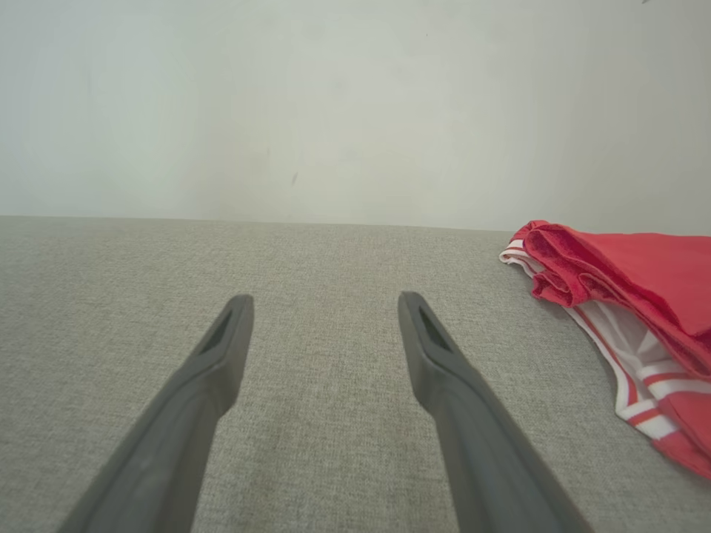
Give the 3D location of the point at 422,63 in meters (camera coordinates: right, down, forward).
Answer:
(0.075, -0.226, 0.423)

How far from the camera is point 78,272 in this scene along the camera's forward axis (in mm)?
243

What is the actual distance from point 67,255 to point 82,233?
0.147 feet

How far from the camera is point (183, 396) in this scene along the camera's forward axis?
2.75 inches

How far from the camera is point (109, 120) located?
0.49m

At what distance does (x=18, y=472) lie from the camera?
0.400 feet

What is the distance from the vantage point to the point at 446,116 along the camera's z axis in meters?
0.45

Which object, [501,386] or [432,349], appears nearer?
[432,349]

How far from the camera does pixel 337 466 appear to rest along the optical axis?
5.15 inches

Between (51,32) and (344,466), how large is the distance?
2.013 feet

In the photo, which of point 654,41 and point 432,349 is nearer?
point 432,349

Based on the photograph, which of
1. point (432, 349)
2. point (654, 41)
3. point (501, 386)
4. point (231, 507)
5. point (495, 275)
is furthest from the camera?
point (654, 41)

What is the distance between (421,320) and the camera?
0.317 feet

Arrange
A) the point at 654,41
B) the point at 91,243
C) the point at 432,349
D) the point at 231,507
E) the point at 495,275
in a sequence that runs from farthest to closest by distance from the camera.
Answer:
the point at 654,41 > the point at 91,243 > the point at 495,275 > the point at 231,507 > the point at 432,349

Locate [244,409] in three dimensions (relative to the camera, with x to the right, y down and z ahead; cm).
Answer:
(-4.7, 6.2, 15.0)

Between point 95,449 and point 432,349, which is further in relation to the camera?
point 95,449

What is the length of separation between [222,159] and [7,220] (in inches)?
9.74

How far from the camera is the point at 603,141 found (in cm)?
43.8

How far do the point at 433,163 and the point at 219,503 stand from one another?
43.5 centimetres

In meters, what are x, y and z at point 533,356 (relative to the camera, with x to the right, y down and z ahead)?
(0.092, 0.046, 0.186)

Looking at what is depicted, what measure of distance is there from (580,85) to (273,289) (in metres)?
0.41

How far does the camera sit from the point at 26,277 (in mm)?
236

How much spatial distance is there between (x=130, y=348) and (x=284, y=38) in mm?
390
